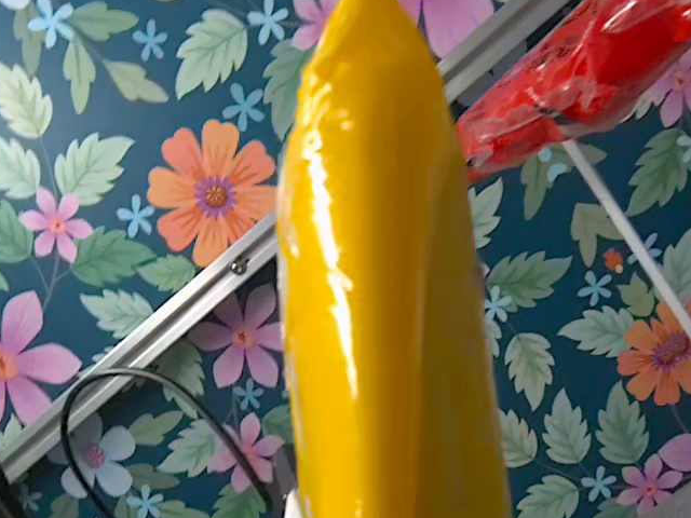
Prompt: If I'm looking through this camera, how far away is pixel (256, 135)? I need it in centimeters. Leave out the unit.
Response: 66.7

Prompt: Tell me how far it is between pixel (532, 478) and pixel (125, 298). I need it in centimeters. Leave out the unit.
Response: 42.7

Prompt: depth of pixel (125, 298)
I need it in centimeters. Leave out the unit.
Response: 68.9

Prompt: From this vantage point, how far off is pixel (646, 372)? I need it in centimeters. Leave out the unit.
Response: 67.6

